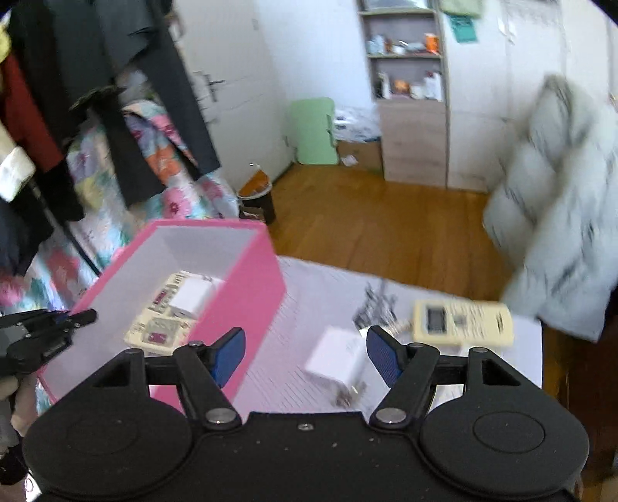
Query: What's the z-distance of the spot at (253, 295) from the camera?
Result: 300 millimetres
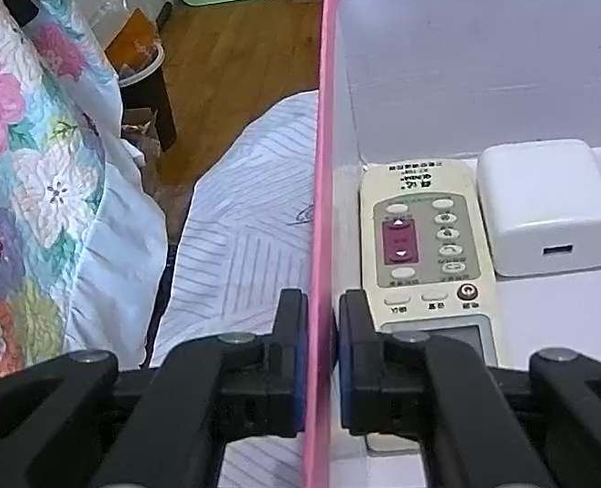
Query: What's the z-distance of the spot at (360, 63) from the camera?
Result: 289 millimetres
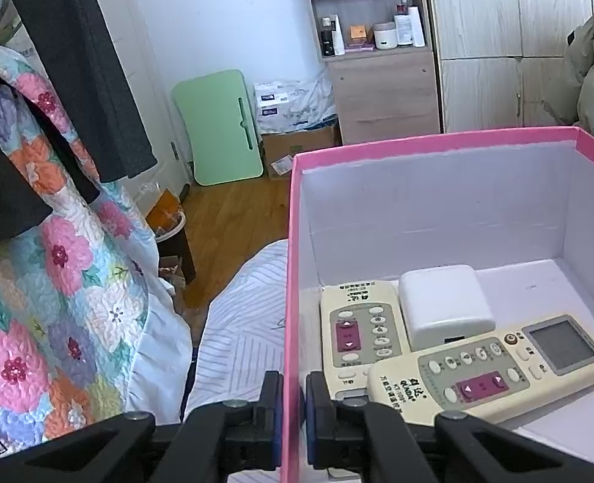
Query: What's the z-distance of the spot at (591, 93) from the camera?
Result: 858 millimetres
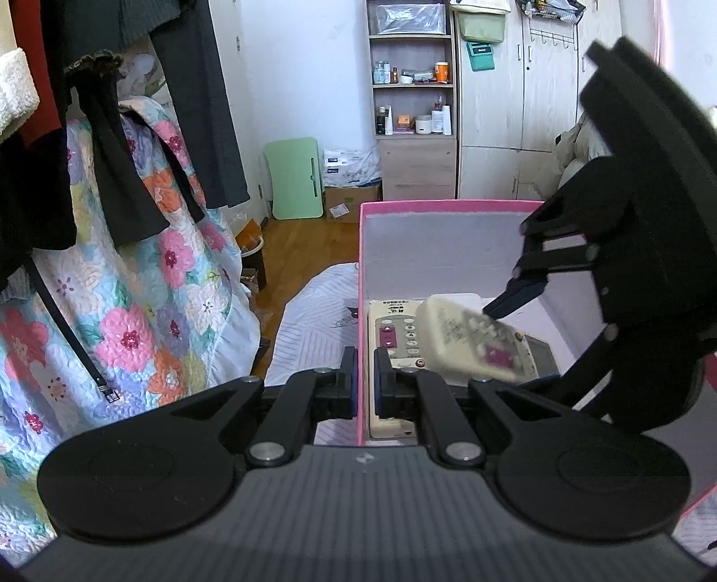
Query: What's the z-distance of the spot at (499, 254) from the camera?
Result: 302 millimetres
